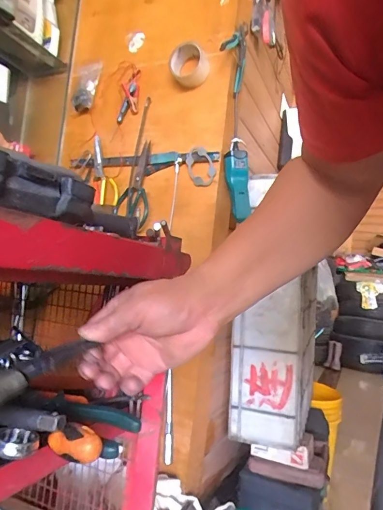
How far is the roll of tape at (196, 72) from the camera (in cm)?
92.0
